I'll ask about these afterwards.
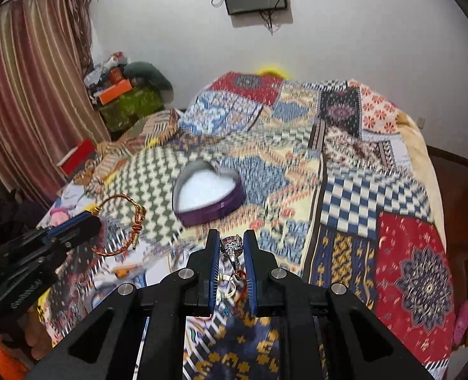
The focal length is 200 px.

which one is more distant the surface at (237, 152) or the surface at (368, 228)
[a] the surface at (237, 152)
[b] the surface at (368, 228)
[a]
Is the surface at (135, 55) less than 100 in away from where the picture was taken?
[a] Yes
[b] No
[a]
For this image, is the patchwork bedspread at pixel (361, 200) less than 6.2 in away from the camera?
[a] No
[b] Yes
[a]
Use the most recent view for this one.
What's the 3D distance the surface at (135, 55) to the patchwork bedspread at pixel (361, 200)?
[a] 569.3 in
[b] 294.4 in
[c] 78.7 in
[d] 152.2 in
[c]
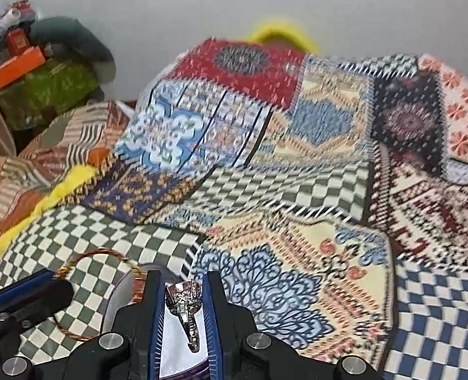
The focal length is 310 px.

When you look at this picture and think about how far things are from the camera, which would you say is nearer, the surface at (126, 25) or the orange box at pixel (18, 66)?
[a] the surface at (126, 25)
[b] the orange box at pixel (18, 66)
[b]
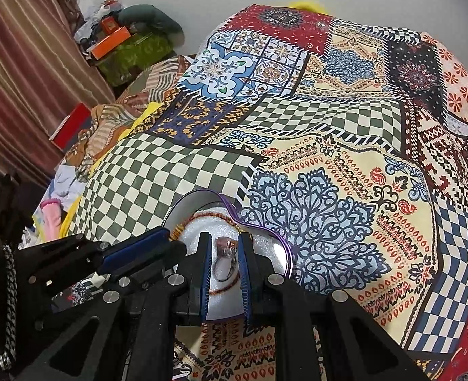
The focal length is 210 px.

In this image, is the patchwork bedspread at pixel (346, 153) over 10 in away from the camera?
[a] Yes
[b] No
[b]
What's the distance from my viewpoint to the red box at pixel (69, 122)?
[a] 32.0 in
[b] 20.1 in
[a]
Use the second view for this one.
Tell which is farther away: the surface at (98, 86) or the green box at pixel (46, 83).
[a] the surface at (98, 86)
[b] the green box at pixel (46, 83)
[a]
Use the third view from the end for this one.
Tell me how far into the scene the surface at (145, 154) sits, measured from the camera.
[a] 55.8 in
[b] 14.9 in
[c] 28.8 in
[b]
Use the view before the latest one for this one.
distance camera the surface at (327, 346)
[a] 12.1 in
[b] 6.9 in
[b]
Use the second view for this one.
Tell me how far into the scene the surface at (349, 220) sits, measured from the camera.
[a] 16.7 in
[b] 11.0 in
[b]
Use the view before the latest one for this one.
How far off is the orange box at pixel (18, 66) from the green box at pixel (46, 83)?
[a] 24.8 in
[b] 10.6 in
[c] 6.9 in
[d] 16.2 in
[c]
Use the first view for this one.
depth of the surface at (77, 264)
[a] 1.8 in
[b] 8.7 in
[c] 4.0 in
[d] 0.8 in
[b]
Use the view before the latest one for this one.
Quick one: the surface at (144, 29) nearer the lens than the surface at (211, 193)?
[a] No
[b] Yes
[a]
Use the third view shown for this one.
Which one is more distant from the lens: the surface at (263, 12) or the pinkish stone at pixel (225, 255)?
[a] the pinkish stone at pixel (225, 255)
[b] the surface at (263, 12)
[b]
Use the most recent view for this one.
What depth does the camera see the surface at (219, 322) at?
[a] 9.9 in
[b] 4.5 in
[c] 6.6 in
[b]
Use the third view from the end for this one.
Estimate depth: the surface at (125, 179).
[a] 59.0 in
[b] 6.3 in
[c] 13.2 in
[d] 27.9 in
[c]
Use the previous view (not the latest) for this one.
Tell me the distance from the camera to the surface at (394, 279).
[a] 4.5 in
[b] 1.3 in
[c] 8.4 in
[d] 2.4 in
[c]
